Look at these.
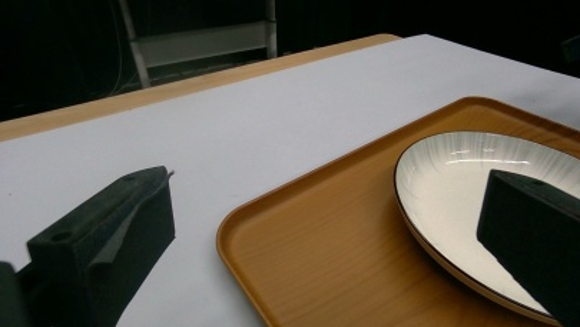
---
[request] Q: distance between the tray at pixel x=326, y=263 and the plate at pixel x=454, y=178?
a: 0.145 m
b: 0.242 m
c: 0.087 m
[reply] a
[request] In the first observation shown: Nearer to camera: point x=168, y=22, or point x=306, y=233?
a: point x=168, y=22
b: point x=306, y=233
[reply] b
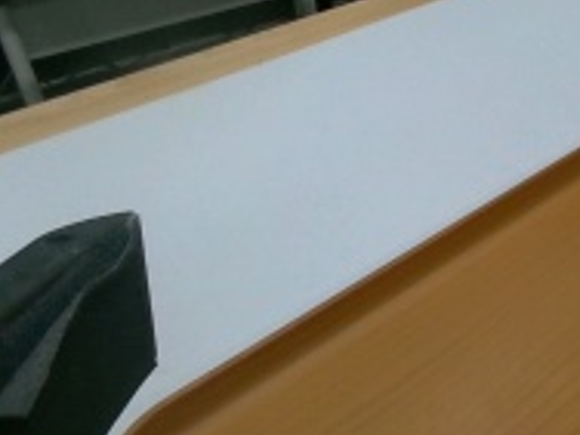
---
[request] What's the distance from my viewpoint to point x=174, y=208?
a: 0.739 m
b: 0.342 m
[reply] b
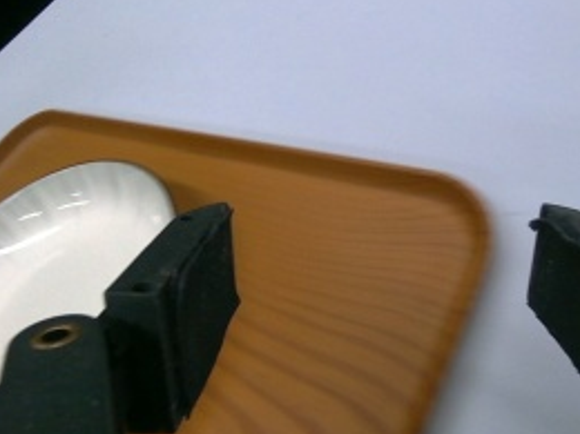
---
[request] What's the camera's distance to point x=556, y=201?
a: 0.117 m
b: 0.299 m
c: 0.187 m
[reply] c
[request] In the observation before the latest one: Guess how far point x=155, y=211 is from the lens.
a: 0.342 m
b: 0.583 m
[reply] a
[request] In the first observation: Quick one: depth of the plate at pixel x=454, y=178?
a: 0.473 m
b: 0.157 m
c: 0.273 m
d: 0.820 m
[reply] c
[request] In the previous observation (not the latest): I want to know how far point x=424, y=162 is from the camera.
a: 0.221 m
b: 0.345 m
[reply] b
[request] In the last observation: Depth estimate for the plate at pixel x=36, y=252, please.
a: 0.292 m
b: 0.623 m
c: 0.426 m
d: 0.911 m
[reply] a
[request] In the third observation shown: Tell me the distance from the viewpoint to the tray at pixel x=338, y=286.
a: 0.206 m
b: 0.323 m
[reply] a
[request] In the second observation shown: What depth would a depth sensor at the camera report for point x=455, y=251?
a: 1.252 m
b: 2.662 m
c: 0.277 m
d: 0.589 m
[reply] c
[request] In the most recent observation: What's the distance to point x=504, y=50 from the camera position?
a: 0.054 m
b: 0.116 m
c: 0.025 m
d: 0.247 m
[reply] d
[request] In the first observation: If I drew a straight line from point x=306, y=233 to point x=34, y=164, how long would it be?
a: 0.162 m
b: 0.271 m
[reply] b
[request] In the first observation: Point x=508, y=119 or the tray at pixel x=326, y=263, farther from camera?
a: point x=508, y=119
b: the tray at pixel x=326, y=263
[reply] a
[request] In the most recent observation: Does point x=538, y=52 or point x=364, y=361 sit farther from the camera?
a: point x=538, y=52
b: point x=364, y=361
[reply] a
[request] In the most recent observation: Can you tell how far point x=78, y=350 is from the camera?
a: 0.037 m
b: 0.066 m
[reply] b
